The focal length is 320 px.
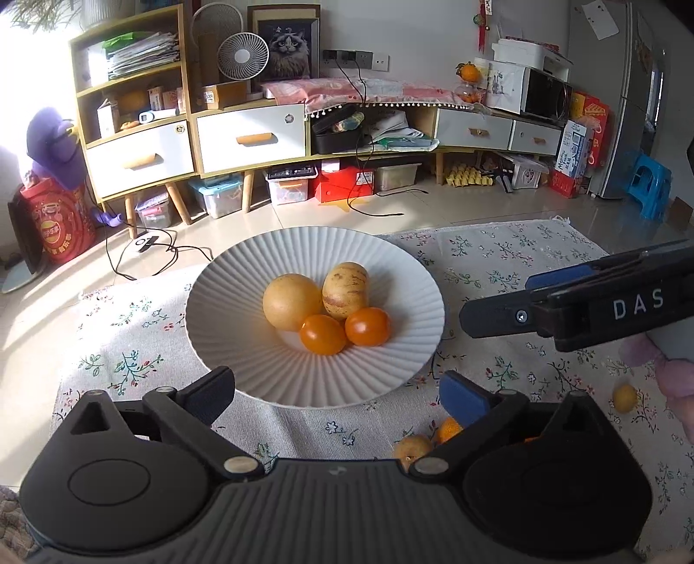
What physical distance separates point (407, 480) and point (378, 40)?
150.8 cm

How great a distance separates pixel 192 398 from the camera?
0.099 meters

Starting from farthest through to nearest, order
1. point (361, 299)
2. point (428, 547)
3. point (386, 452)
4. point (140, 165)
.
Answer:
point (140, 165) → point (361, 299) → point (386, 452) → point (428, 547)

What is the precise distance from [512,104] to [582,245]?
1191 mm

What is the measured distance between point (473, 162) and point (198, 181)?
1289 millimetres

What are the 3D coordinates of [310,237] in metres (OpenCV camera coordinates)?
(-0.027, -0.061, 0.327)

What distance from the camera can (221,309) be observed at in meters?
0.254

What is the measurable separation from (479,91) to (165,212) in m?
1.507

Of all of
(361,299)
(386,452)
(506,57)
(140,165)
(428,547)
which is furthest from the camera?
(506,57)

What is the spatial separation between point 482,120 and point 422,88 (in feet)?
1.006

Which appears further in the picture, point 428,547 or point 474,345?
point 474,345

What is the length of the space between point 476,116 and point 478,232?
1.058 meters

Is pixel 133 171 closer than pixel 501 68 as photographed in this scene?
Yes

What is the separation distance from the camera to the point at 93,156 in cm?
73.0

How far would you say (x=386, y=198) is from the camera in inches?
48.27

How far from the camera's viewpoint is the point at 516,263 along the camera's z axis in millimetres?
365

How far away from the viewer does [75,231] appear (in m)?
0.890

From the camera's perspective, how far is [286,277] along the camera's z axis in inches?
10.29

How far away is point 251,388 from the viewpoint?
0.623 ft

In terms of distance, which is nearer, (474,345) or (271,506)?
(271,506)

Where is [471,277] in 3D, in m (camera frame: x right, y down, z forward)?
(0.150, -0.022, 0.339)

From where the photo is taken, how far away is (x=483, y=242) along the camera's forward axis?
0.400m

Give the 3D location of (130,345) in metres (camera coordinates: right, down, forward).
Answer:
(-0.185, 0.044, 0.246)
